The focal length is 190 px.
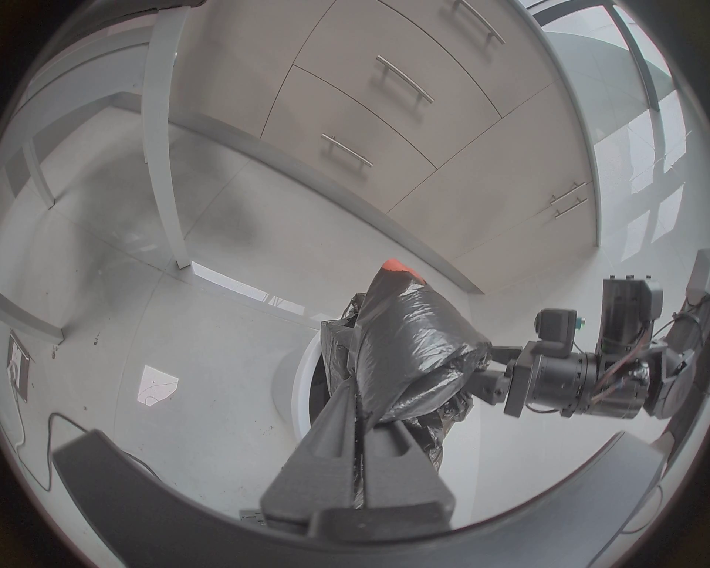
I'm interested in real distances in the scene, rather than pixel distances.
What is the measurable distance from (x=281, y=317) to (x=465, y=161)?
2.047ft

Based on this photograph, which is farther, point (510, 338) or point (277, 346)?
point (510, 338)

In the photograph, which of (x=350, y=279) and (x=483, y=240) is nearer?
(x=350, y=279)

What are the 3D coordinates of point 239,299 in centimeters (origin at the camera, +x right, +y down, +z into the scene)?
(-24.9, 3.2, 37.2)

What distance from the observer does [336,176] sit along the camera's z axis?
0.530 metres

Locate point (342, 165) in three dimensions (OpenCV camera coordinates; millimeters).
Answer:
(-34, -341, 494)

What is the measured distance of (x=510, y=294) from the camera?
0.841m

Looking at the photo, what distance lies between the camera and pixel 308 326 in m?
0.445

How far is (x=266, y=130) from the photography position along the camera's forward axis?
0.405m

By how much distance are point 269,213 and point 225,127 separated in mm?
350

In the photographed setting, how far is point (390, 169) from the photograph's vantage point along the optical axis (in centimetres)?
49.0

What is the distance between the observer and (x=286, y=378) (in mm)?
369

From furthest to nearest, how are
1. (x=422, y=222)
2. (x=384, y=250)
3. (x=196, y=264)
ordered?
(x=384, y=250) → (x=422, y=222) → (x=196, y=264)

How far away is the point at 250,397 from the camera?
312mm

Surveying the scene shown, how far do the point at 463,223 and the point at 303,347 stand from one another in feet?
2.126

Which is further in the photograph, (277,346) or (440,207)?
(440,207)

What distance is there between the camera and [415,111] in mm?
342

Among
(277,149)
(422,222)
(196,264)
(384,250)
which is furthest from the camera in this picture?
(384,250)

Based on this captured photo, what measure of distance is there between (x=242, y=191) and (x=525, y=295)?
4.155 ft

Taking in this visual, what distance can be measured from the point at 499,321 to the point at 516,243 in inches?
17.43

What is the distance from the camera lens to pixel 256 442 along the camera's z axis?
279 millimetres

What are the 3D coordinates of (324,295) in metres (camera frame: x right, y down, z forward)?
(-0.081, 0.029, 0.505)

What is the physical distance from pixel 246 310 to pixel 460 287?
3.635 ft
